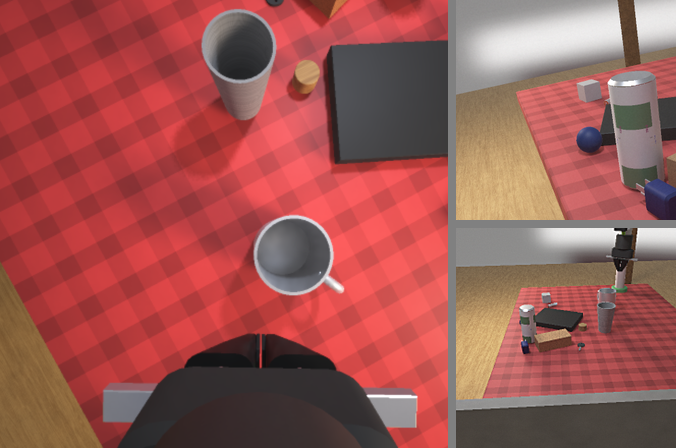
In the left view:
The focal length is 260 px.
Find the distance between the box seen at (402, 101) and the camera. Roughly is fine.
30 centimeters.
Is the mug seen at (294, 255) less than 20 centimeters away from where the picture was taken? Write 1 for yes and 0 for no.
0
How far away does the cylinder seen at (306, 76) sit from the point where this was shot? Roughly is fine.
31 centimeters.
Along the viewing direction, how far away is the cup seen at (239, 58)? Roughly is fine.
29 centimeters.
depth from camera for the spot at (270, 31)
Roughly is fine.
24 centimeters.
The spot at (353, 123) closer than the spot at (99, 98)? Write 1 for yes and 0 for no.
1
Give me the depth of the spot at (187, 235). Roughly is fine.
35 centimeters.
Guess how far the spot at (224, 172) is from the lens. Roughly is fine.
34 centimeters.
